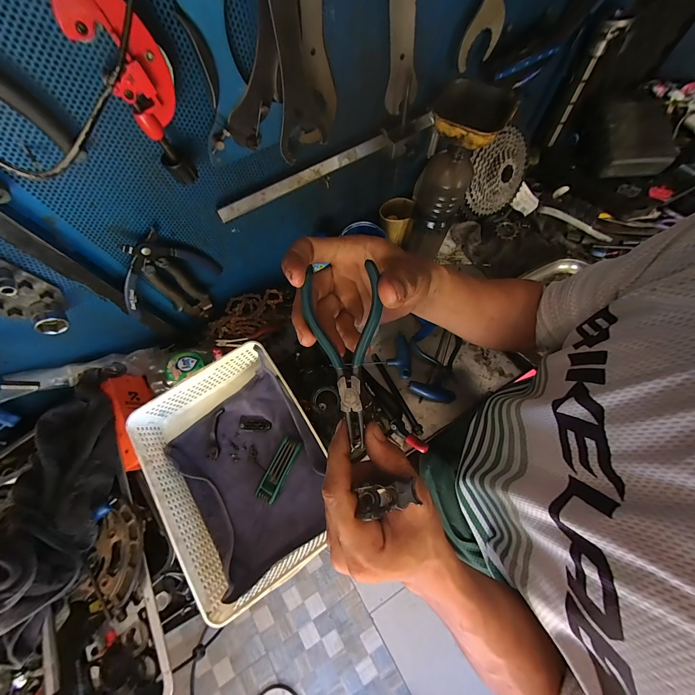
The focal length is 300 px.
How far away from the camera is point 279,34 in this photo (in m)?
0.284

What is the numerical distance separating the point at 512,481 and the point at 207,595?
435mm

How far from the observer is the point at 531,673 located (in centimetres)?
24.9

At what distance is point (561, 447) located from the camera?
0.840 feet

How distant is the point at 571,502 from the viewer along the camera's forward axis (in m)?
0.228

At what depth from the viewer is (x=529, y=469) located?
0.962 ft

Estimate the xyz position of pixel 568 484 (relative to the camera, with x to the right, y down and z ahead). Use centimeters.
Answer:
(18.0, 11.2, 24.4)

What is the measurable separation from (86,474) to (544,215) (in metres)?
1.007

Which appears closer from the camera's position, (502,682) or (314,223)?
(502,682)

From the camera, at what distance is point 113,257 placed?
397 millimetres

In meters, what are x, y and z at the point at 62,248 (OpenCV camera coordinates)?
(-0.339, -0.118, 0.353)

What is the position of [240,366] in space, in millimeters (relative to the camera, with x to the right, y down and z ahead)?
(-199, 34, 549)

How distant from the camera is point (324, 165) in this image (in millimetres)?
434

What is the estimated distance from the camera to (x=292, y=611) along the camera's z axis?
3.880ft

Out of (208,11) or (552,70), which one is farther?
(552,70)

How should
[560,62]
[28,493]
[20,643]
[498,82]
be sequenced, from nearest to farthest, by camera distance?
[20,643]
[28,493]
[498,82]
[560,62]

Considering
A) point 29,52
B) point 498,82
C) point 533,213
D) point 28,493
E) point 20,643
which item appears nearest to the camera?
point 29,52

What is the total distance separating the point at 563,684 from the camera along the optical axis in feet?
0.823

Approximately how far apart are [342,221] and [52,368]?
55.6 centimetres

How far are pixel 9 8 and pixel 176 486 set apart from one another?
0.542 metres

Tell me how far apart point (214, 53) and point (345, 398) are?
34.2 cm

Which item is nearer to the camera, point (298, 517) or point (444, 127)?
point (444, 127)

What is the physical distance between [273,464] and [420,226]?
0.496 metres
